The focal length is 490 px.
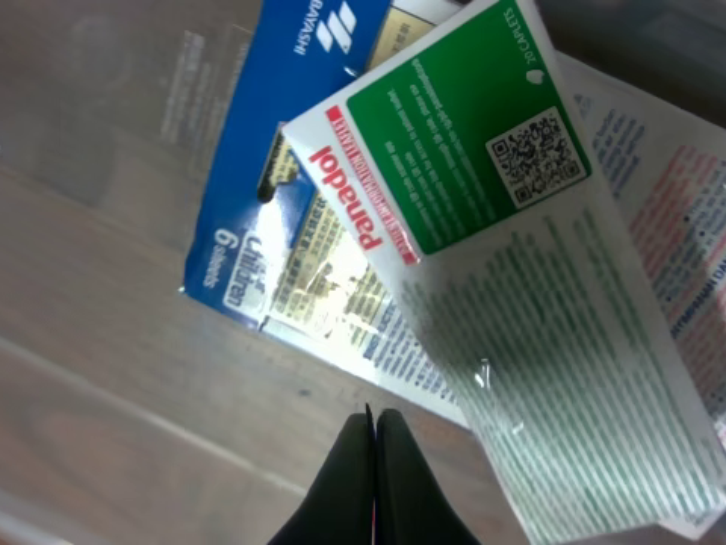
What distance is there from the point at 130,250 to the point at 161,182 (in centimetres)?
3.0

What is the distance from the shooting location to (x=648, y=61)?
130 millimetres

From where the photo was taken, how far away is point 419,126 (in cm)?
9.2

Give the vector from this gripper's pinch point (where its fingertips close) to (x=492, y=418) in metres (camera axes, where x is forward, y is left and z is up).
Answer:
(0.014, -0.027, 0.002)

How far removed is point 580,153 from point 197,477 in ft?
0.669

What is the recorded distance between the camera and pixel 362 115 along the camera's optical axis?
94 millimetres

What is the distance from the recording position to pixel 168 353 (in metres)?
0.196

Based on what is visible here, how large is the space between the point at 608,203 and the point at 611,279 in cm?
1.5

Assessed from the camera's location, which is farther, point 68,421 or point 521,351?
point 68,421

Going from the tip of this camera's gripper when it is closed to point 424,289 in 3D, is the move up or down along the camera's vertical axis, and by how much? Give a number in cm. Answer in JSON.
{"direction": "up", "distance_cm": 3.1}

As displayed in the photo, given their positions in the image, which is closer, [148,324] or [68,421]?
[148,324]

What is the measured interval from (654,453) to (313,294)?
3.61 inches

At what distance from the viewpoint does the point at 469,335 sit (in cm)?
10.3

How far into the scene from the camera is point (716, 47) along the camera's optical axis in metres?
0.126

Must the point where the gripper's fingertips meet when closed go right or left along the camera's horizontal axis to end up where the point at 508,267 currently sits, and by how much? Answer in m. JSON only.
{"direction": "right", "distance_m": 0.027}

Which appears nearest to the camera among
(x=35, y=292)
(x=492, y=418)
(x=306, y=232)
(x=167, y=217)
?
(x=492, y=418)

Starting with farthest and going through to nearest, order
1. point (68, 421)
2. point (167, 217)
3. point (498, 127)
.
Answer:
point (68, 421), point (167, 217), point (498, 127)

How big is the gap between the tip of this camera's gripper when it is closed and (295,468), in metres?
0.122

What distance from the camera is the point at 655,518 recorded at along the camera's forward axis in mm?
110

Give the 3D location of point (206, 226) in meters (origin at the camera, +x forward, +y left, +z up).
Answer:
(0.140, 0.044, 0.013)

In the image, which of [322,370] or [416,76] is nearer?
[416,76]

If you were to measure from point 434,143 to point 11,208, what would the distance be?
17.4cm

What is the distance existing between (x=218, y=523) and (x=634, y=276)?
0.209 m

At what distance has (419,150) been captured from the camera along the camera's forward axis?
0.093 m

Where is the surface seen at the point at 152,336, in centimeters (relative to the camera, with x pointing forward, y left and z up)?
(19.4, 8.3, -2.5)

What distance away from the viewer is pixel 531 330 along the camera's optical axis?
10.0 cm

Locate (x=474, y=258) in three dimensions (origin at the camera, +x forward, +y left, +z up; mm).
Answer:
(97, -22, 3)
